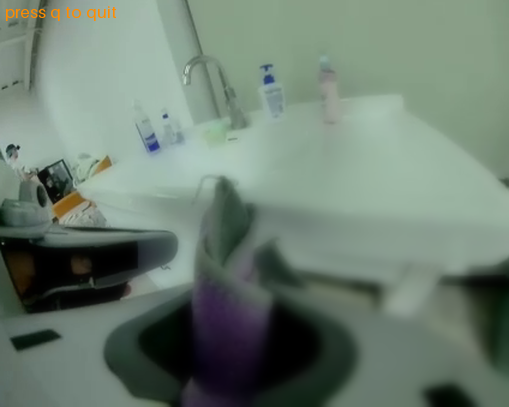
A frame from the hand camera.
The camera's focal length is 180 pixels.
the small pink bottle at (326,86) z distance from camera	0.40 meters
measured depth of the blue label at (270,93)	0.46 meters
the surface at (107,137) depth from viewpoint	1.11 meters
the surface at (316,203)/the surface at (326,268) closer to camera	the surface at (316,203)
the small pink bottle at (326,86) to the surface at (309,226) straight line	0.43 meters
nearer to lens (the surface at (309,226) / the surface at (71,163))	the surface at (309,226)
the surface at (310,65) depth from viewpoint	0.58 meters
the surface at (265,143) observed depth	0.53 meters
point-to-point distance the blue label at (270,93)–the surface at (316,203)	0.43 meters
